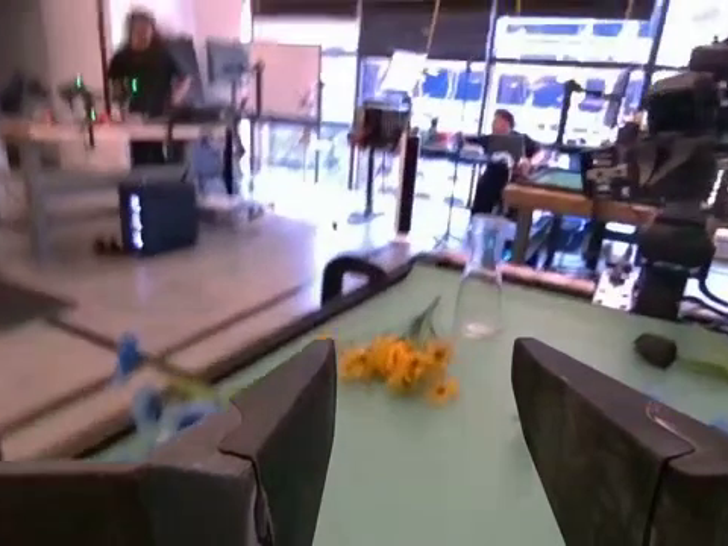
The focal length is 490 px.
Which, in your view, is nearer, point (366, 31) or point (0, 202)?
point (0, 202)

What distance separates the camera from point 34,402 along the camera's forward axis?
1771mm

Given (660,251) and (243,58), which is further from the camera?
(243,58)

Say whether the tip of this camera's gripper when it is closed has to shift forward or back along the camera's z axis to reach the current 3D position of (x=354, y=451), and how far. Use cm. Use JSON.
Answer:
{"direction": "forward", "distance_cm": 27.4}

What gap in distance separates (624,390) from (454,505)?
0.295 m

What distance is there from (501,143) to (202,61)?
2.264 m

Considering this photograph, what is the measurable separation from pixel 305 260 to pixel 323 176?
164.4cm

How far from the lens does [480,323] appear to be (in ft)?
1.965

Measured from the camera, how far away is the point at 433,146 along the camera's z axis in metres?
3.934

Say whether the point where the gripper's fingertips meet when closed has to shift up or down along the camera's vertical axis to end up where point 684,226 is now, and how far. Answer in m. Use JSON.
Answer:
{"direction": "up", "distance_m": 0.081}

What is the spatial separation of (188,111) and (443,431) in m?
3.776

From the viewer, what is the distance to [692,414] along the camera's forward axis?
45.6 centimetres

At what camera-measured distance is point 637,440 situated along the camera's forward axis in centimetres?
6.1

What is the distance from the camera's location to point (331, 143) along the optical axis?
15.814ft

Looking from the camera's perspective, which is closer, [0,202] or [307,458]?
[307,458]

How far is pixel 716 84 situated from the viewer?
46.9 centimetres

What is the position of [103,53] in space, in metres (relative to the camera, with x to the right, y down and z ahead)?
(-1.926, -1.625, 3.684)

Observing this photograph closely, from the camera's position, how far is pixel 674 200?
461 millimetres

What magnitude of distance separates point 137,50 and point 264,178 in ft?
6.058

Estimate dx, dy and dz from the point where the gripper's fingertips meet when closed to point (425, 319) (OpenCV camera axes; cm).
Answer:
(6.5, 3.9, 51.4)

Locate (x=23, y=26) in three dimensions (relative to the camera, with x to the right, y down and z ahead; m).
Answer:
(-2.484, -1.799, 3.644)

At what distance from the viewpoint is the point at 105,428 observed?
14.31 inches

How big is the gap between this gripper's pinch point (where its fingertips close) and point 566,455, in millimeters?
37

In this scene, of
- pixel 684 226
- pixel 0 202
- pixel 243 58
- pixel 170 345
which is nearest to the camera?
pixel 684 226

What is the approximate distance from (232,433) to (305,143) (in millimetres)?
5003

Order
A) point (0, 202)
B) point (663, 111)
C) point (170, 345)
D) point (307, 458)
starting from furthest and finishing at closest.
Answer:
point (0, 202) → point (170, 345) → point (663, 111) → point (307, 458)

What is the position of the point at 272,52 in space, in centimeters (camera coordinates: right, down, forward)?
(-83.7, -201.9, 452.0)
